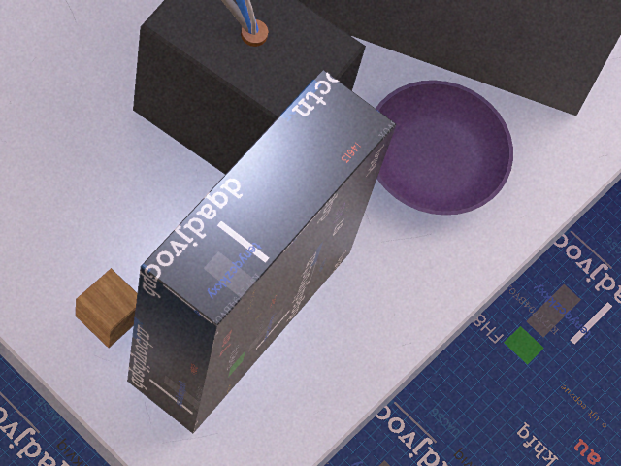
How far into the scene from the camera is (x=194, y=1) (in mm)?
1265

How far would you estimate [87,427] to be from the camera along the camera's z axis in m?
1.26

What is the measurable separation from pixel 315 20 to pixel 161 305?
25.2cm

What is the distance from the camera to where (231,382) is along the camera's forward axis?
126.6 centimetres

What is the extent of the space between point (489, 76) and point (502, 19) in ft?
0.25

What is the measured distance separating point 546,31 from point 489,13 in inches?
1.65

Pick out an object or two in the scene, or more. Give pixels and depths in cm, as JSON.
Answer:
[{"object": "bowl", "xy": [444, 148], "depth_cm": 137.8}]

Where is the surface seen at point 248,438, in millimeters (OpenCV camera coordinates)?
(-41, 137, 1273)

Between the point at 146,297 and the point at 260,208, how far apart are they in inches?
3.43

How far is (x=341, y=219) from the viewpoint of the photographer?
1.21 meters

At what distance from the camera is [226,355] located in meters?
1.18

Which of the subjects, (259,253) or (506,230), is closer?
(259,253)

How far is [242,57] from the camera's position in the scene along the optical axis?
49.28 inches

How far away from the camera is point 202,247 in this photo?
1109 millimetres

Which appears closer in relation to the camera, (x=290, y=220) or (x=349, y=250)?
(x=290, y=220)

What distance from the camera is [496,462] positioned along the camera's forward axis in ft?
7.40

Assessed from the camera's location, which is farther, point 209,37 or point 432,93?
point 432,93

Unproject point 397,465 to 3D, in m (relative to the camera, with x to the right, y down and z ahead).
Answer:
(0.102, 0.273, 2.237)
